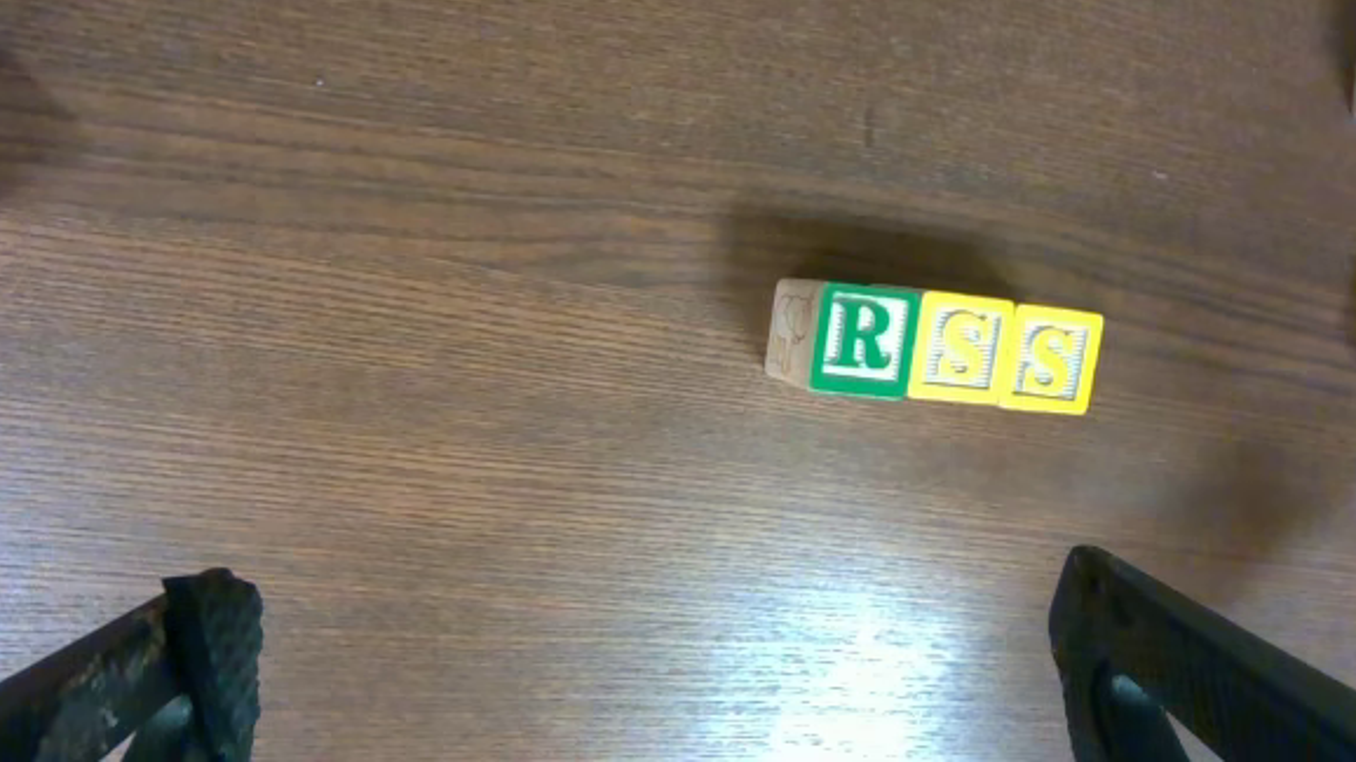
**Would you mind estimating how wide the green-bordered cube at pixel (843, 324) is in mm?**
about 39 millimetres

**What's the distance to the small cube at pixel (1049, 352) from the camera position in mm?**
about 220 millimetres

